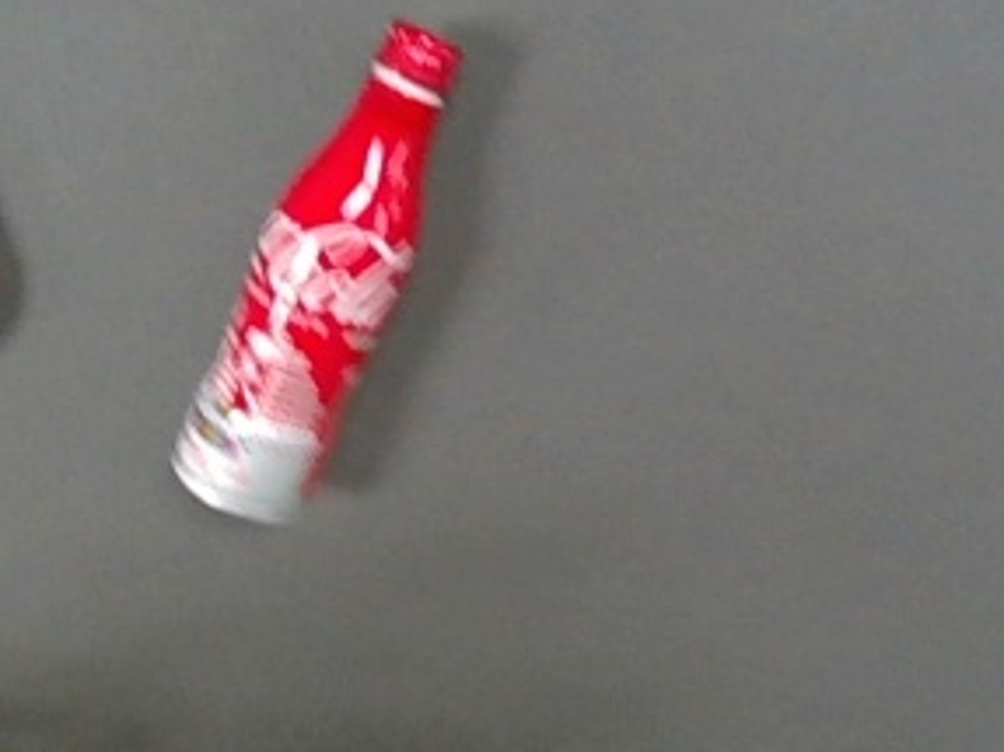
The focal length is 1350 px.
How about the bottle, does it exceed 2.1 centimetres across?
yes
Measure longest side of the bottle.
about 18.7 centimetres
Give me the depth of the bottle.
about 46.9 centimetres
